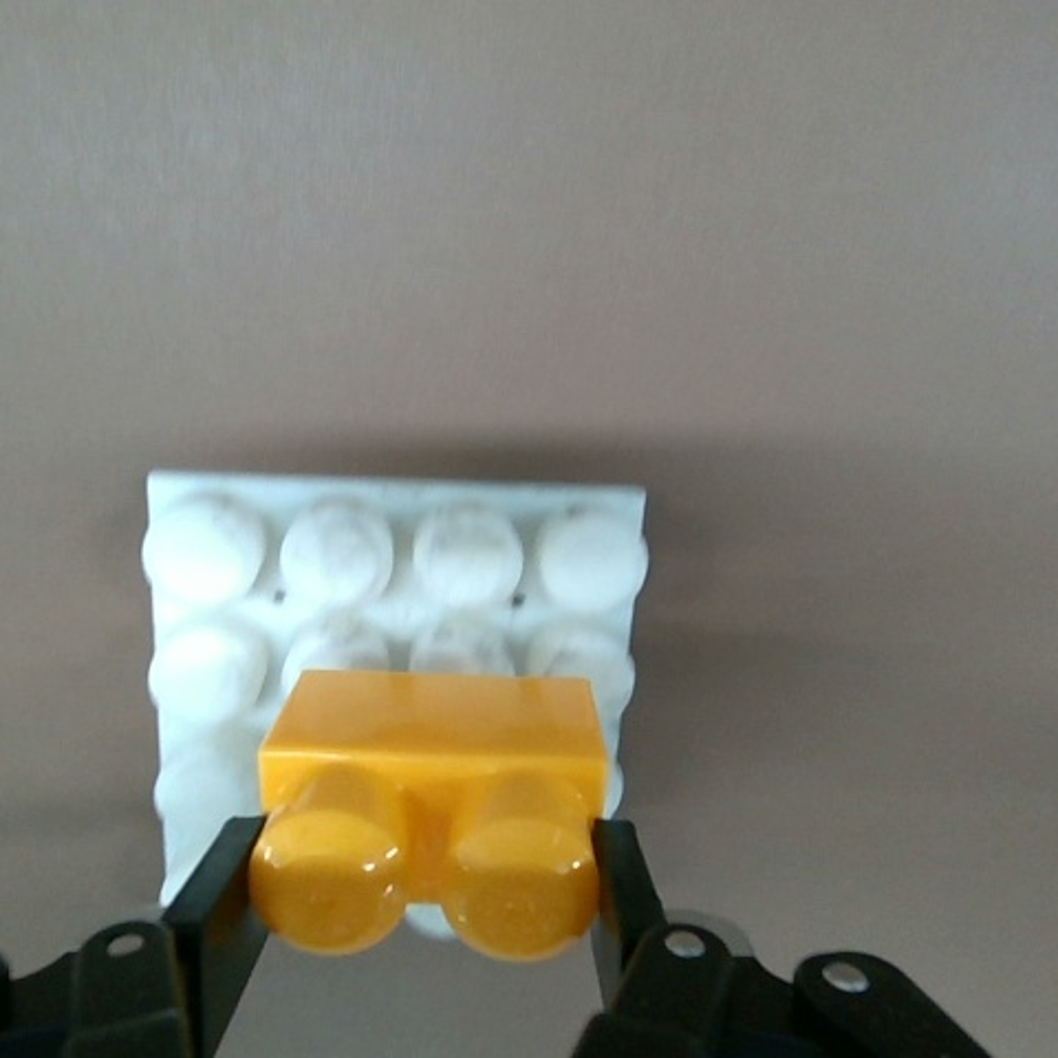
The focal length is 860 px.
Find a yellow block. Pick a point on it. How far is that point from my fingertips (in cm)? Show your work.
Where the fingertips would meet: pixel (429, 861), depth ≈ 16.4 cm
Yellow block: pixel (424, 787), depth ≈ 15.2 cm
Ahead = object depth - fingertip depth = 15.2 - 16.4 = -1.2 cm
Right of the fingertips ≈ 0.0 cm
Down from the fingertips ≈ -1.8 cm
Distance = √(ahead² + right² + down²) = √((-1.2)² + 0.0² + (-1.8)²) = 2.2 cm
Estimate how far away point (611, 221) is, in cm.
21.6
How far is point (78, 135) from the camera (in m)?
0.20
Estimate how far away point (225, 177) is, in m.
0.20
